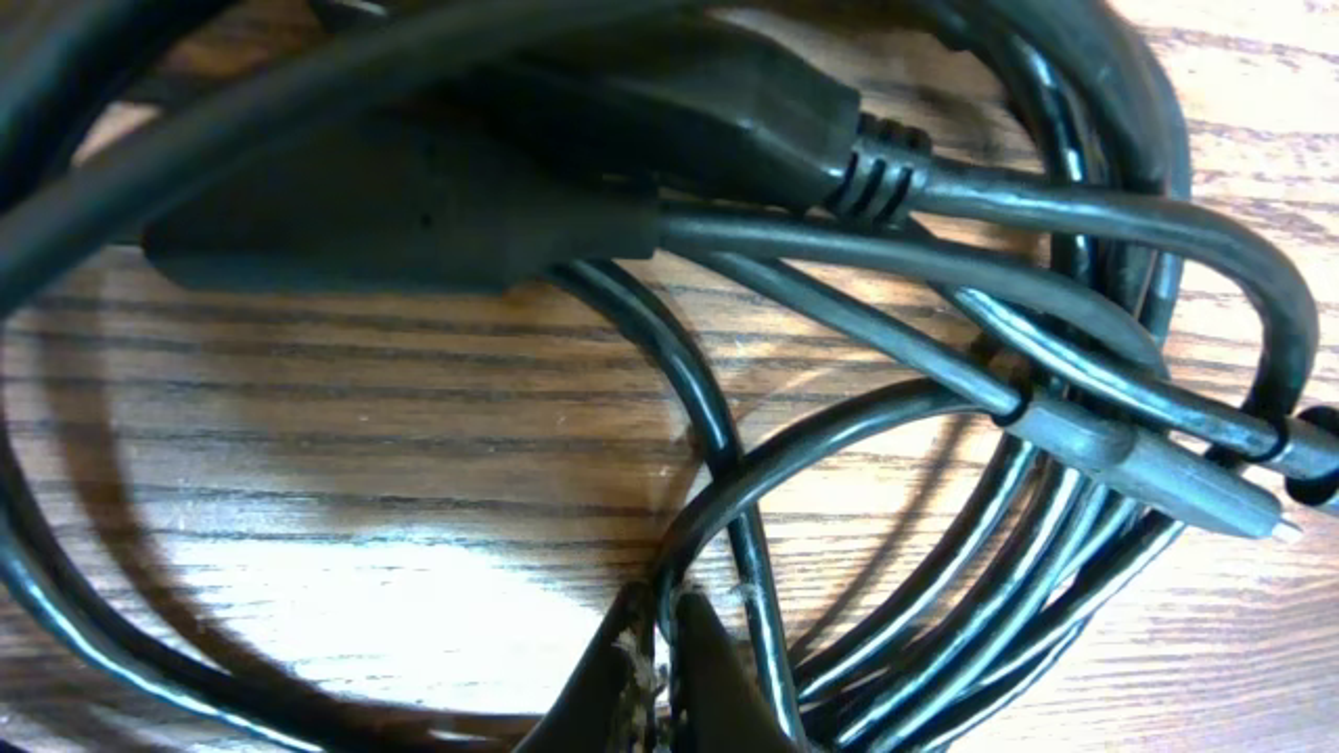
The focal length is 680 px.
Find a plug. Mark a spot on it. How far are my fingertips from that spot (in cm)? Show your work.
Where the fingertips would meet: pixel (664, 618), depth ~ 9.5 cm
Plug: pixel (398, 206), depth ~ 5.4 cm
Ahead = object depth - fingertip depth = 5.4 - 9.5 = -4.1 cm
Right of the fingertips ~ -2.1 cm
Down from the fingertips ~ -4.7 cm
Total distance = sqrt(ahead**2 + right**2 + down**2) = sqrt((-4.1)**2 + (-2.1)**2 + (-4.7)**2) = 6.6 cm
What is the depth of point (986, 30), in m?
0.068
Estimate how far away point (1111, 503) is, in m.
0.102
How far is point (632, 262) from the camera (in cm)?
7.5
